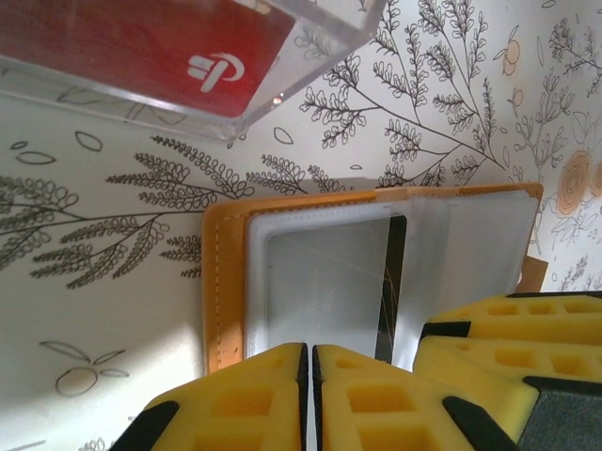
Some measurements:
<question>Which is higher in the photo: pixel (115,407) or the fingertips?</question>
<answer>the fingertips</answer>
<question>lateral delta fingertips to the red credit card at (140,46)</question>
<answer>3.1 centimeters left</answer>
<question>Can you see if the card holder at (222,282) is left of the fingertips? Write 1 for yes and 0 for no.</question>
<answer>1</answer>
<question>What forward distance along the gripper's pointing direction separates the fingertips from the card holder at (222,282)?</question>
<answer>1.2 centimeters</answer>
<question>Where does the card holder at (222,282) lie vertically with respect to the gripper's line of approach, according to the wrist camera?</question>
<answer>1.6 centimeters up</answer>
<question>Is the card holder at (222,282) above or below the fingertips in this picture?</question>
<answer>above</answer>
